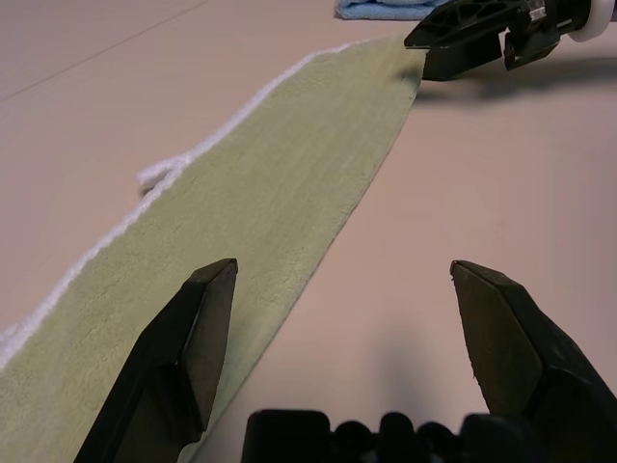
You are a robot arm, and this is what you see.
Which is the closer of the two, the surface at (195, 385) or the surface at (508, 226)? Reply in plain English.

Between the surface at (195, 385) and the surface at (508, 226), the lens is nearest to the surface at (195, 385).

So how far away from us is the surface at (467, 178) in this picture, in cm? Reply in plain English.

The depth of the surface at (467, 178) is 25.1 cm.

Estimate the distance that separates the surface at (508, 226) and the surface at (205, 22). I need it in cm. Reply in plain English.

Taking depth into account, the surface at (508, 226) and the surface at (205, 22) are 42.1 cm apart.

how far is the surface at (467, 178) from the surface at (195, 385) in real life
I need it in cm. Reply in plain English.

From the surface at (195, 385) to the surface at (467, 178) it is 22.4 cm.

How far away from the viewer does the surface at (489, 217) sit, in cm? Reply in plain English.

The distance between the lens and the surface at (489, 217) is 22.7 cm.

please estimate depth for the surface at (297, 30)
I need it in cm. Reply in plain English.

Measured from the camera, the surface at (297, 30) is 42.4 cm away.

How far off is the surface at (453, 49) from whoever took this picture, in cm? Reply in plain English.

The surface at (453, 49) sits 31.6 cm from the camera.

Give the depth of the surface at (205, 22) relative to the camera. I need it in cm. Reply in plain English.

The picture puts the surface at (205, 22) at a depth of 45.6 cm.

